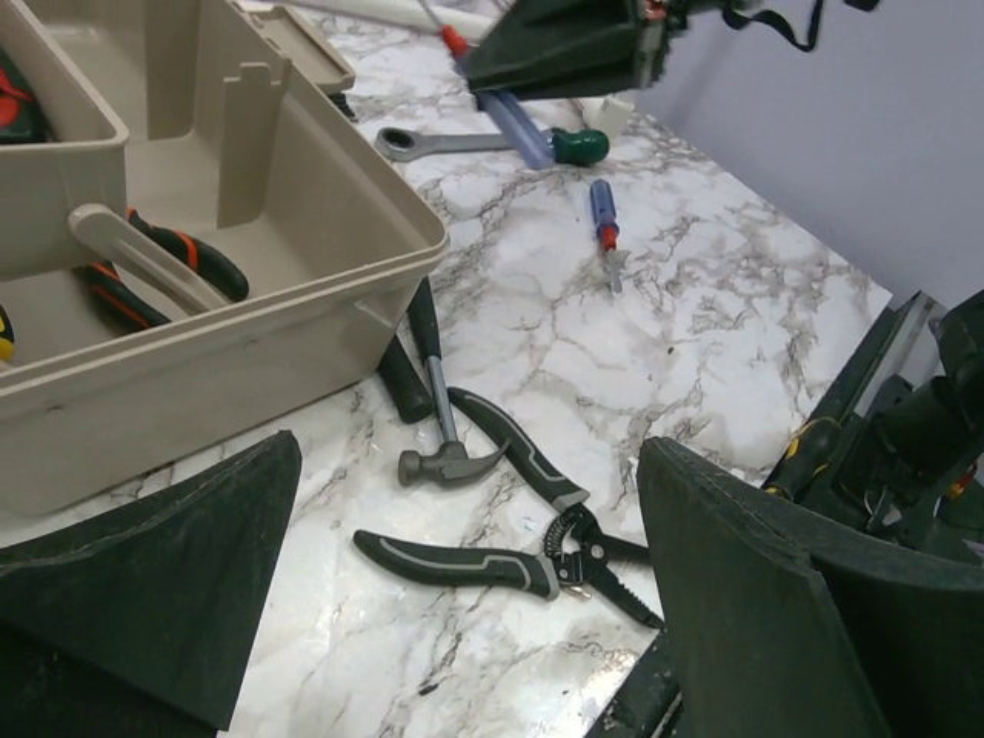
The TCP must translate sideways to align with the pliers at (x=555, y=569), by four centimetres to the right.
The TCP must translate sideways to align with the hammer at (x=449, y=468), by two centimetres to the left.
The TCP must translate sideways to align with the yellow-and-black screwdriver at (x=807, y=454), by twenty-three centimetres to the right.
The forward offset of the hammer at (x=449, y=468) from the gripper's fingertips along the approach axis is nine centimetres.
To be level with the pliers at (x=555, y=569), the gripper must still advance four centimetres.
